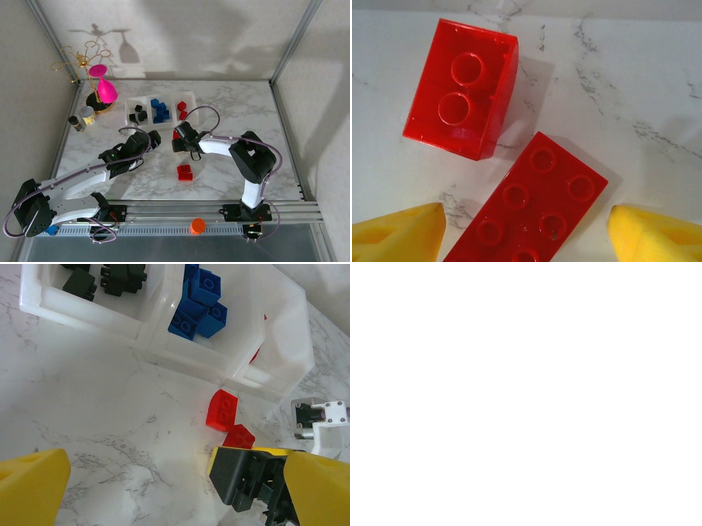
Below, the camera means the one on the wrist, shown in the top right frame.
Q: distance from camera to the long red lego near 532,207 in centimetres? A rough figure will do.
A: ~8 centimetres
Q: How much jaw opening does the shorter red lego near 464,87 require in centimetres? A rough figure will do.
A: ~4 centimetres
Q: Checking: how far is the shorter red lego near 464,87 from my camera right now in centimetres? A rough figure will do.
A: ~8 centimetres
